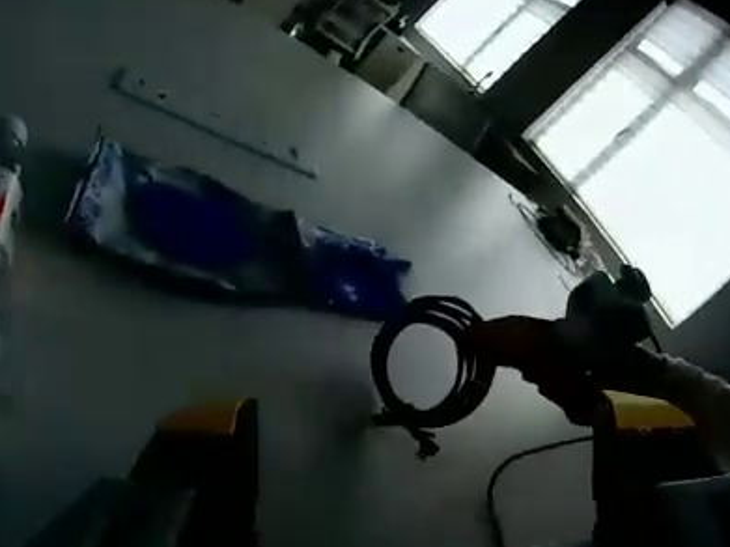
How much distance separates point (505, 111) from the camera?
9.206 feet

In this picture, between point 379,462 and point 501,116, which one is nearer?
point 379,462

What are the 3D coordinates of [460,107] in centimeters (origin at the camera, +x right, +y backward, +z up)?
(37.8, -147.3, 67.6)

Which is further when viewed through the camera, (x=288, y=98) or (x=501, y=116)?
(x=501, y=116)

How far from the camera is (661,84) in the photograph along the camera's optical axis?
1.876m

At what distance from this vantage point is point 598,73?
2.273 m

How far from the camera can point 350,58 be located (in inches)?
122.91

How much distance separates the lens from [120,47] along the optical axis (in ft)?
1.209

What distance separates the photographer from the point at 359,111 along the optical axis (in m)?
0.822

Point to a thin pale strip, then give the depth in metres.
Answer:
(210, 120), 0.420 metres

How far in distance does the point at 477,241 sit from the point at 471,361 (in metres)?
0.533

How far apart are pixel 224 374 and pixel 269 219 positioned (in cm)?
17.1

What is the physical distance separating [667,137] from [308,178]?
249.1 centimetres

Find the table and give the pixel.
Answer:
[98, 27]

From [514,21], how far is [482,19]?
1.350 ft

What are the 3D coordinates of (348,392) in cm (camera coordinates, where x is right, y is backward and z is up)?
(-1.6, -31.7, -9.9)

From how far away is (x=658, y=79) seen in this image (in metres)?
1.899

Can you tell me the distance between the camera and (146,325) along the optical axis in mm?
233

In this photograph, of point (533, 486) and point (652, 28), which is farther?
point (652, 28)
